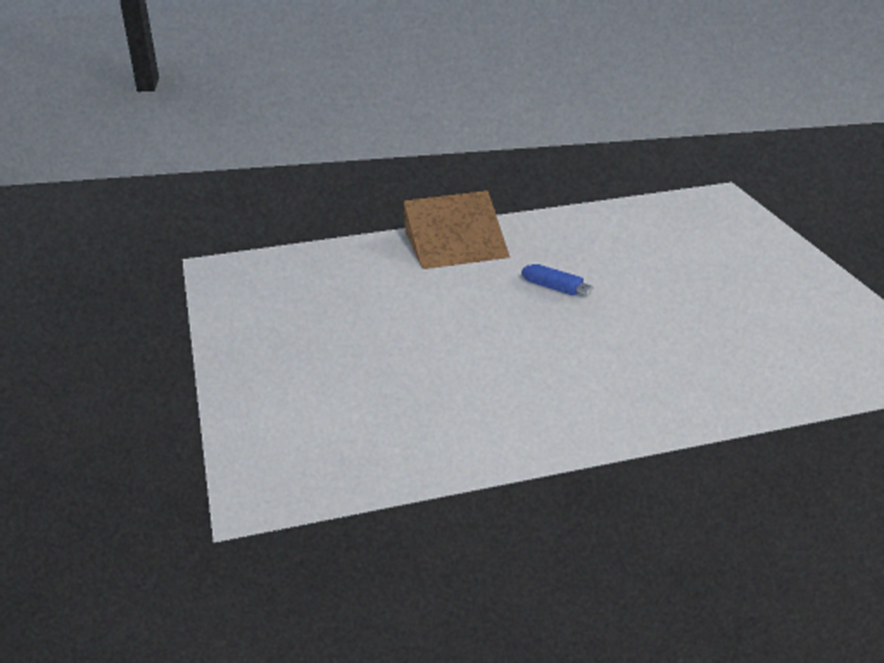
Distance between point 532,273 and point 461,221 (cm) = 7
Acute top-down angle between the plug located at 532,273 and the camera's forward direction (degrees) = 54
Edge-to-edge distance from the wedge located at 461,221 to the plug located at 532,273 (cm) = 2
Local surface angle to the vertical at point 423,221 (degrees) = 66
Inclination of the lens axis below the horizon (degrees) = 32
